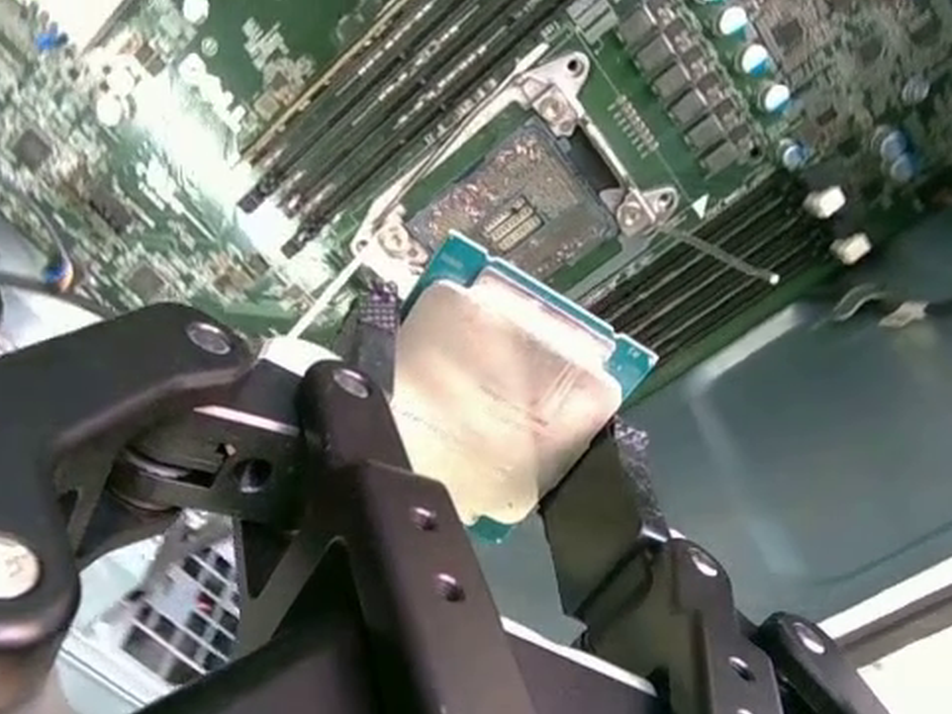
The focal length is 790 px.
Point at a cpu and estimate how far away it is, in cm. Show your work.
Position in the image: (519, 396)
Endpoints: (406, 315), (580, 455)
Apparent size = √((580 − 406)² + (455 − 315)²) = 223 px
Physical size ≈ 4.3 cm
Distance from the camera = focal length × physical size / apparent size = 790 × 4.3 / 223 = 15.2 cm
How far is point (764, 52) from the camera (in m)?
0.244
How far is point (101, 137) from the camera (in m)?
0.273
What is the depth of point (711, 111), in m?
0.259
